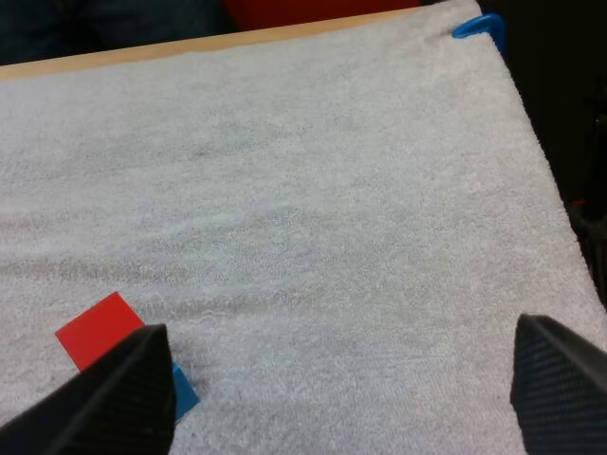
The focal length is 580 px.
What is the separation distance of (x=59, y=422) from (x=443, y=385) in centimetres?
28.0

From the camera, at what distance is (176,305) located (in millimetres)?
393

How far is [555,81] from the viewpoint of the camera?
0.973 metres

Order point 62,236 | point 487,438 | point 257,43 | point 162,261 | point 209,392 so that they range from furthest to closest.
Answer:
point 257,43, point 62,236, point 162,261, point 209,392, point 487,438

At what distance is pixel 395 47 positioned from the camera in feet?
1.884

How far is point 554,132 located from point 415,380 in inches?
33.47

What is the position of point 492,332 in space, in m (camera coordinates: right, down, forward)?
(0.108, 0.057, 0.343)

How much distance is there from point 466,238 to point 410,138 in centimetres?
11.8

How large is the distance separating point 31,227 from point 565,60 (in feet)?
2.776

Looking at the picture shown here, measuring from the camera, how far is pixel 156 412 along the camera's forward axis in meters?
0.102

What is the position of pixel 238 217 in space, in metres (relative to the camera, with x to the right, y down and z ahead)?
(-0.055, -0.014, 0.444)

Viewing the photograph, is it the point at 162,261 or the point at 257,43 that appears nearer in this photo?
the point at 162,261

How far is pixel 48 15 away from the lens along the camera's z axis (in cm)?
72.4

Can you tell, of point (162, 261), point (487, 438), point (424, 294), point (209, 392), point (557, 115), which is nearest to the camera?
point (487, 438)

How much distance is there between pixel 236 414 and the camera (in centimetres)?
33.2

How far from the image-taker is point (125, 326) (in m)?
0.305

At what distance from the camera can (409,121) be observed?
492 mm

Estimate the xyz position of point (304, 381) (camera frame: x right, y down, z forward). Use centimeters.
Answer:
(-0.3, 8.5, 34.0)

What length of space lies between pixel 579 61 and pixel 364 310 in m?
0.782

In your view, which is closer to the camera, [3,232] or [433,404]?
[433,404]

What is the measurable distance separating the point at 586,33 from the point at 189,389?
0.874 metres

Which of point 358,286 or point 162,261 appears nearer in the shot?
point 358,286

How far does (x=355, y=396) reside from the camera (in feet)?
1.077
